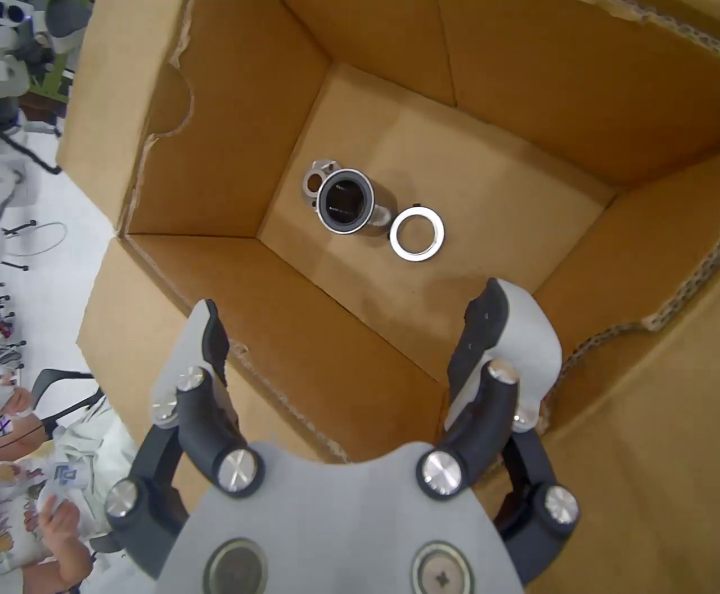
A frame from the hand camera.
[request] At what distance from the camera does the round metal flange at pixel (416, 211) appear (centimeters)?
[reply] The depth is 24.8 centimeters.
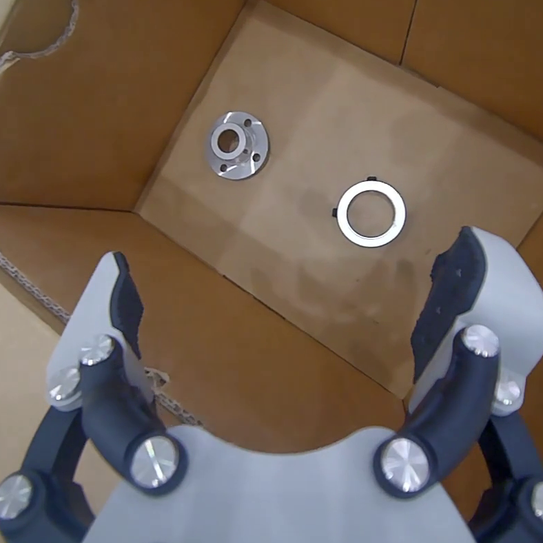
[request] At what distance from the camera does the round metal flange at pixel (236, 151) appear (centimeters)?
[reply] The depth is 25.7 centimeters.
